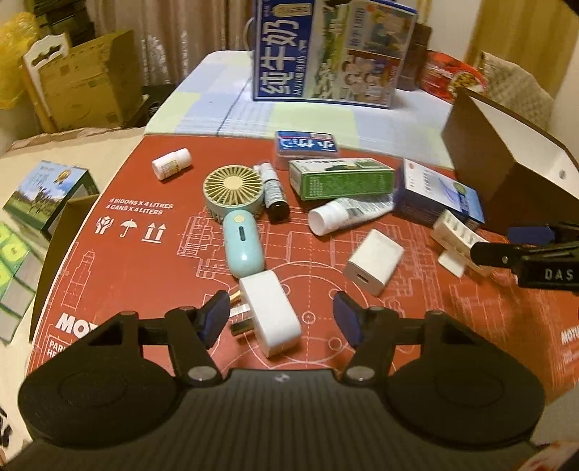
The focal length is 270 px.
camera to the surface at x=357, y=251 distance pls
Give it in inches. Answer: Around 9.6 inches
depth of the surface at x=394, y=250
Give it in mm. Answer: Around 247 millimetres
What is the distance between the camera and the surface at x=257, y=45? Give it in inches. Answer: Around 14.3 inches
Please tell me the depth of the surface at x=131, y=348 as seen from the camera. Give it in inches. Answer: Around 2.6 inches
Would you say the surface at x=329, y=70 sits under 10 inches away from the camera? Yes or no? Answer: No
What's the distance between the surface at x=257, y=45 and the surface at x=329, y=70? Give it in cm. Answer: Around 13.3 centimetres
